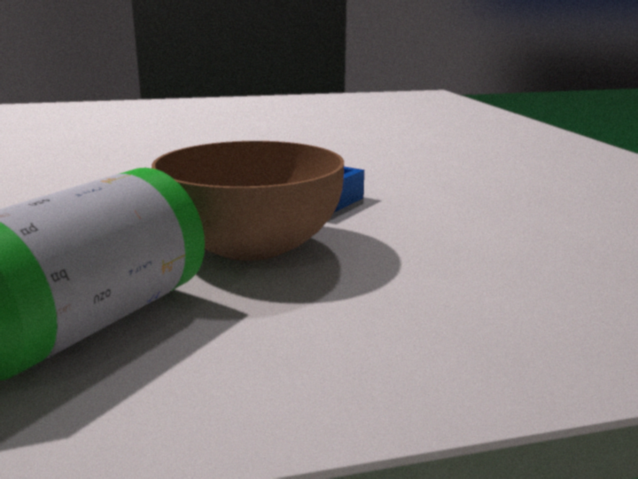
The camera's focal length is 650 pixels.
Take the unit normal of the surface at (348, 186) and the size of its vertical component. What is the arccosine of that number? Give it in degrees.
90 degrees
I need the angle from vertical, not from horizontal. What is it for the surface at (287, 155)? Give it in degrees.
4 degrees
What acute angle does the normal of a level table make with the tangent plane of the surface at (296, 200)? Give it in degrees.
5 degrees
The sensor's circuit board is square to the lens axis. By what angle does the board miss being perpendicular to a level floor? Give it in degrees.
21 degrees
